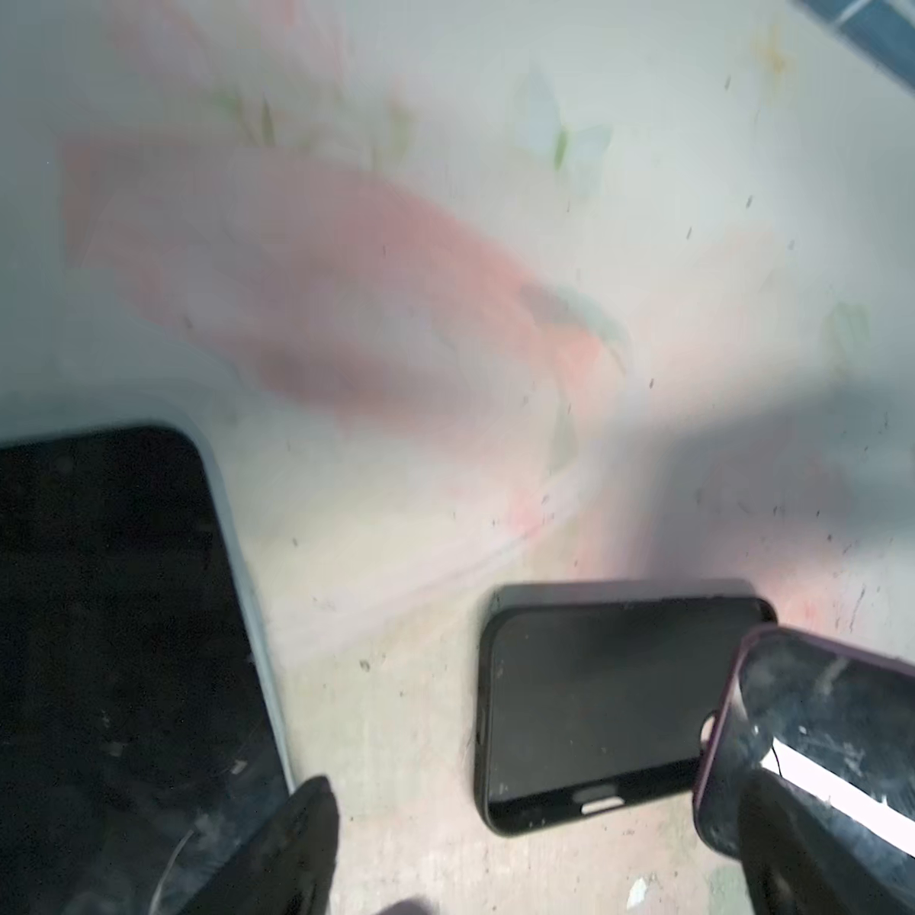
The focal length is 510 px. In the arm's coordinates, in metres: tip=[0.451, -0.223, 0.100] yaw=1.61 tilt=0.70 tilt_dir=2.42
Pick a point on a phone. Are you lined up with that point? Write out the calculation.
Phone: at (601, 681)
Where the gripper would land if lowered vertically: (397, 672)
Offset right in the image: about 0.081 m
Offset up in the image: about -0.015 m
Image right, in the arm's axes = (cos(yaw), sin(yaw)) = (cos(1.61), sin(1.61)) = (-0.039, 0.999)
Image up, in the arm's axes = (-sin(yaw), cos(yaw)) = (-0.999, -0.039)
Move = offset right * image right + offset up * image up = 0.081 * (-0.039, 0.999) + (-0.015) * (-0.999, -0.039) = (0.012, 0.082) m
Goal = tip + move = (0.451, -0.223) + (0.012, 0.082) = (0.463, -0.141) m
Length of the move = sqrt(0.012^2 + 0.082^2) = 0.083 m
Lined up (within 0.02 m)? 0.083 >= 0.02, so no
